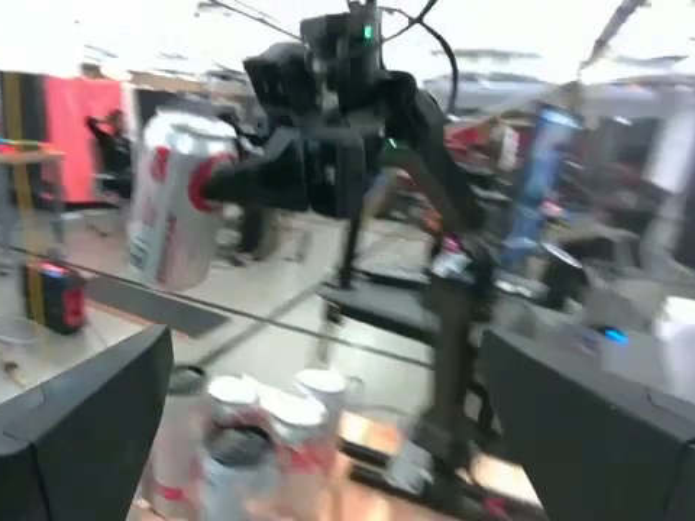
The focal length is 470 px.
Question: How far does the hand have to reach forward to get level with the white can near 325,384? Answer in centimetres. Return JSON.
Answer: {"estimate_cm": 35.3}

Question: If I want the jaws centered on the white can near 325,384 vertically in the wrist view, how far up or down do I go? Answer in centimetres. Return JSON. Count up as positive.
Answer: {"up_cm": -25.0}

